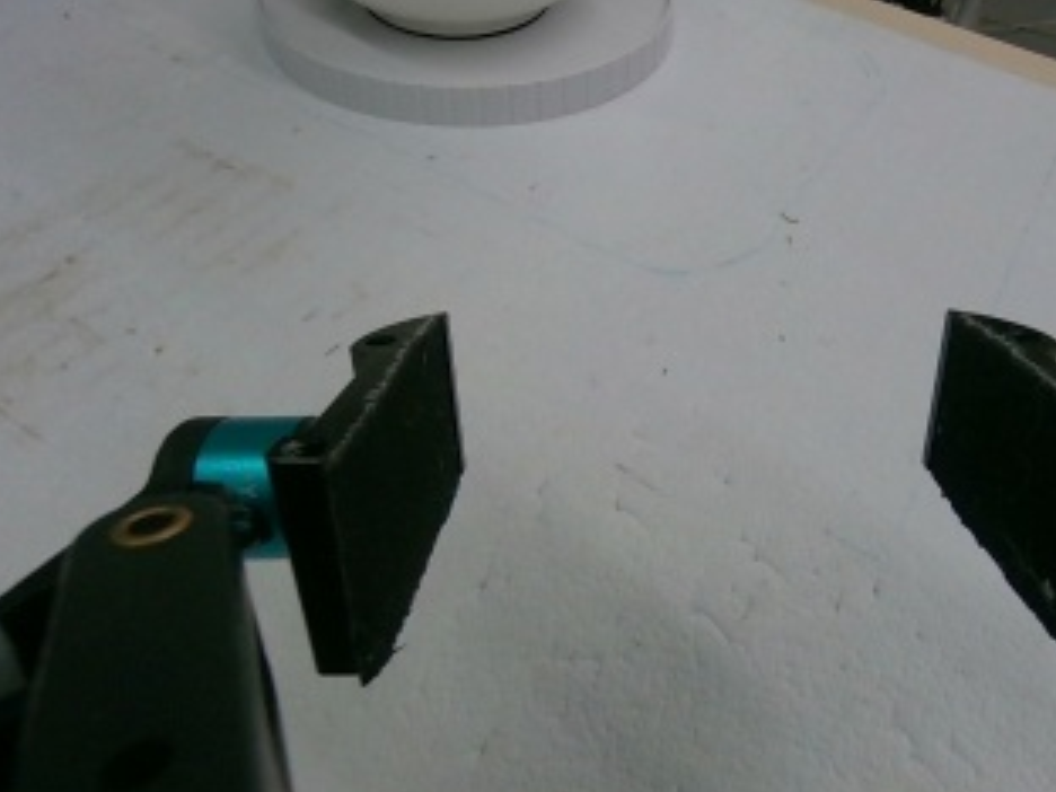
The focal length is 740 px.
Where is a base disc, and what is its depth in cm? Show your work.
Pixel: (465, 72)
Endpoints: (272, 60), (661, 60)
Span in the image = 661 - 272 = 389 px
True span ≈ 14.7 cm
Depth = focal length * true span / span in the image = 740 * 14.7 / 389 = 28.0 cm
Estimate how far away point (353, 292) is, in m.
0.207
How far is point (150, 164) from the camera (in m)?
0.236
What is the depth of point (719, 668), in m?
0.149
